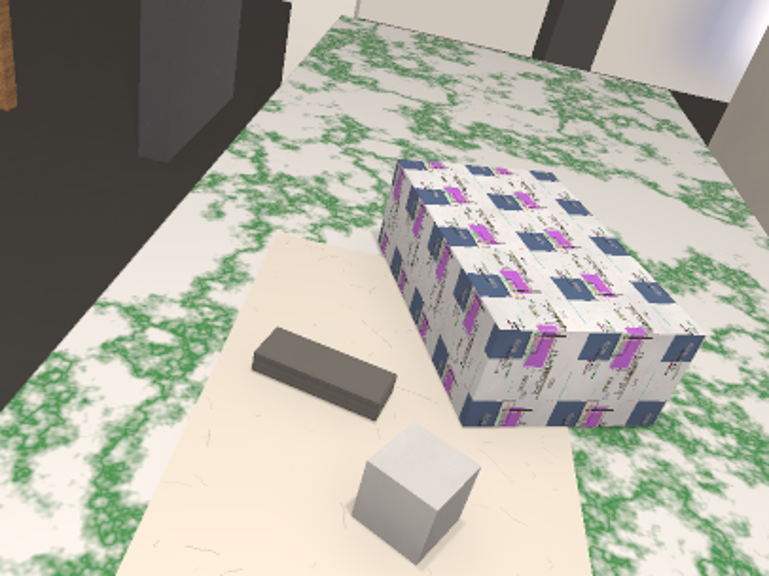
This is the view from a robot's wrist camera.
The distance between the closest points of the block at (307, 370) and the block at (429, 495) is 4.0 centimetres.
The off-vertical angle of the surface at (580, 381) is 0 degrees.
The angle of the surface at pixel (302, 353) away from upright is 90 degrees.
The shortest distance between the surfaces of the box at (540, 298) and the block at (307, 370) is 3.6 centimetres.
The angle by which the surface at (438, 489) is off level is 1 degree.
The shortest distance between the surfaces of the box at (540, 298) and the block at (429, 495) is 6.2 centimetres.
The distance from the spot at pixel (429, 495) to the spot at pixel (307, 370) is 12.3 centimetres.
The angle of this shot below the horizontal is 31 degrees.
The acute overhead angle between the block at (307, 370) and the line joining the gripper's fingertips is 23 degrees.
